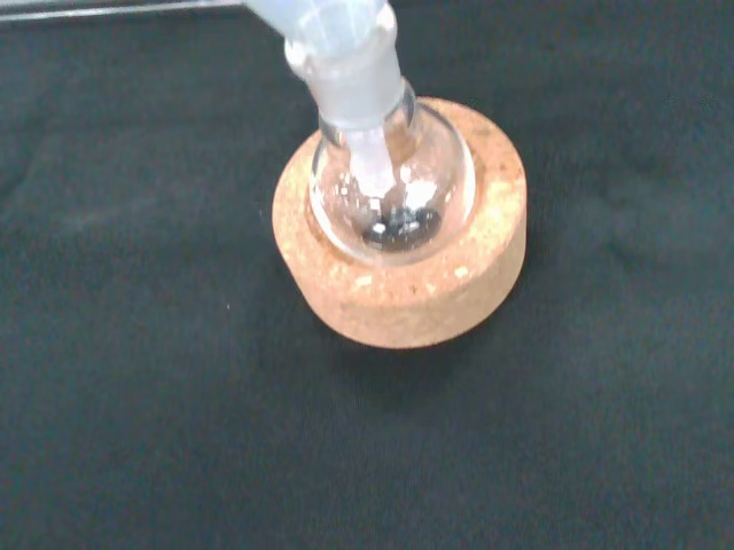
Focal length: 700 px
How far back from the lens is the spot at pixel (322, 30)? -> Its depth is about 0.156m.
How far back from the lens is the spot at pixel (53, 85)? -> Its depth is about 0.321m.
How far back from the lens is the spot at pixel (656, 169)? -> Its depth is about 0.238m.
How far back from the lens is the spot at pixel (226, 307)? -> Its depth is about 0.240m.
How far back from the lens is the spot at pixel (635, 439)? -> Its depth is about 0.193m.
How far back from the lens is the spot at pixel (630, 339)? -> Its depth is about 0.208m.
